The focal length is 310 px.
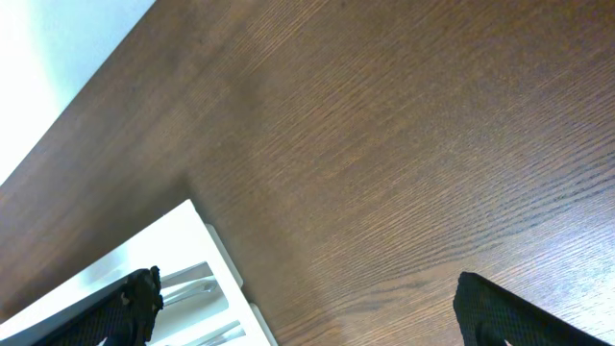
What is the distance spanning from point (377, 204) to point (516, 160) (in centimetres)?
12.3

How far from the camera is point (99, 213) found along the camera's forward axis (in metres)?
0.420

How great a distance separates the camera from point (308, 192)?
0.322 metres

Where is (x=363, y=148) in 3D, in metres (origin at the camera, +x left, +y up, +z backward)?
(-0.057, 0.022, -0.300)

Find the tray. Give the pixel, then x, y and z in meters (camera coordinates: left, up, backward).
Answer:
(207, 244), at (0.097, -0.073, -0.310)

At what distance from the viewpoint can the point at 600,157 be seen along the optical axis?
0.795 feet

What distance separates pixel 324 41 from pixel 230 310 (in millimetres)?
282

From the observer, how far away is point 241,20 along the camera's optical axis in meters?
0.329

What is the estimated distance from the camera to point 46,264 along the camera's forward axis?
46.3 cm

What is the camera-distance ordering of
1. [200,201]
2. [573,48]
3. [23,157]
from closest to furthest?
[573,48]
[200,201]
[23,157]

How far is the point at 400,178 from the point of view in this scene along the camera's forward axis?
0.957 ft

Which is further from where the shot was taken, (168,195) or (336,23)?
(168,195)

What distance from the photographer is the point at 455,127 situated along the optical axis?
273 millimetres

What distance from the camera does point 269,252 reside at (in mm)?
342

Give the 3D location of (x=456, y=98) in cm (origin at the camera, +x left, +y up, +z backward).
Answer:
(-13.3, 6.4, -27.1)

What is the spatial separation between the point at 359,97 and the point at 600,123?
0.189 meters

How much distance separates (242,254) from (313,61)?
0.222 m
